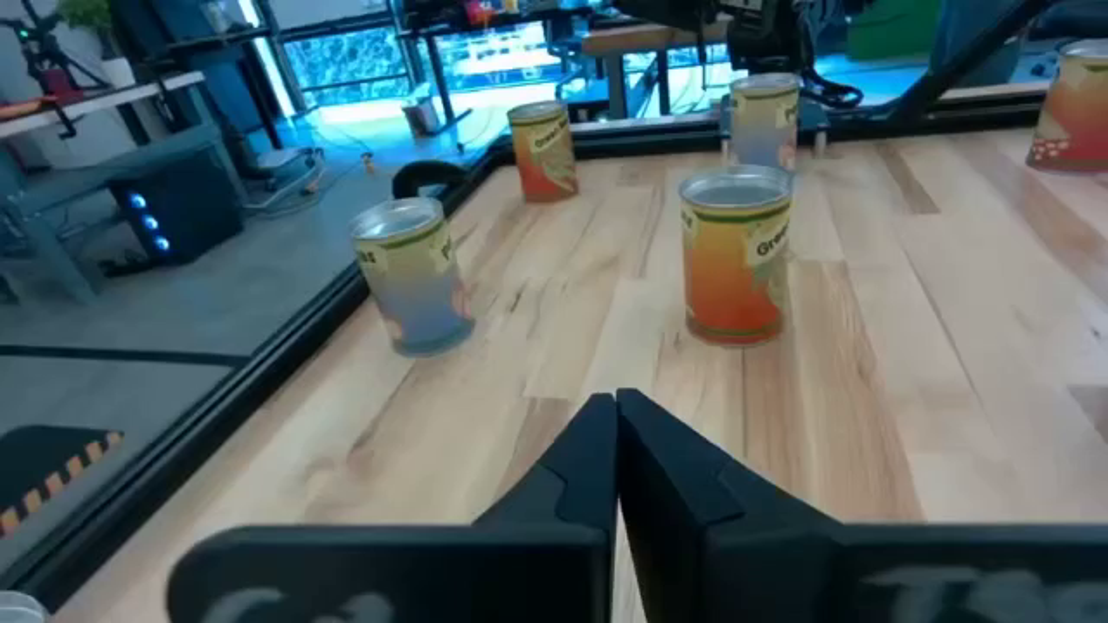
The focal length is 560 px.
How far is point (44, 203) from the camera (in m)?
2.559
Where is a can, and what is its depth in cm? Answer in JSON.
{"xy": [736, 198], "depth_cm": 32.6}
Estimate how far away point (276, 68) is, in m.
4.424
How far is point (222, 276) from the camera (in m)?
2.693
